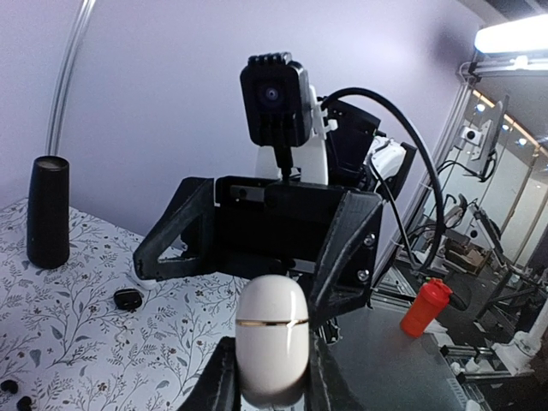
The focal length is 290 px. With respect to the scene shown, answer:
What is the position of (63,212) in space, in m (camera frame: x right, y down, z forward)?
(-0.390, 0.021, 0.453)

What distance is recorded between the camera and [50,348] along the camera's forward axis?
320 millimetres

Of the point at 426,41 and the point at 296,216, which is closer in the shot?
the point at 296,216

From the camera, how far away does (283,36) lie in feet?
2.000

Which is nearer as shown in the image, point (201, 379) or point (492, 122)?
point (201, 379)

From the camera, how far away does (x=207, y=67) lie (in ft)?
2.075

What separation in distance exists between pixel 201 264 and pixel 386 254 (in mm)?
728

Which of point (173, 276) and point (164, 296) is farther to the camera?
point (164, 296)

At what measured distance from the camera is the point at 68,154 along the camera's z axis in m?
0.694

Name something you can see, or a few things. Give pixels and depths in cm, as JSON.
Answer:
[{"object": "black cylinder", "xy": [47, 211], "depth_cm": 42.0}, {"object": "white oval charging case", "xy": [271, 332], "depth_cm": 7.2}]

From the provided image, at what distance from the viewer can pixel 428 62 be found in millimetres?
620

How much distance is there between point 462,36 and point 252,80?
0.792 m

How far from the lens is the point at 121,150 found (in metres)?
0.694

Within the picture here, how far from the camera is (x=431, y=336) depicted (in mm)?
726

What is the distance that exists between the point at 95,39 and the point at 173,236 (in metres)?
0.755

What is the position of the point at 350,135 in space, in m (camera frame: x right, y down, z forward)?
(0.066, -0.055, 0.232)

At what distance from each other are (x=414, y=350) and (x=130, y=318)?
0.692 m

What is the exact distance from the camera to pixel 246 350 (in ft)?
0.238
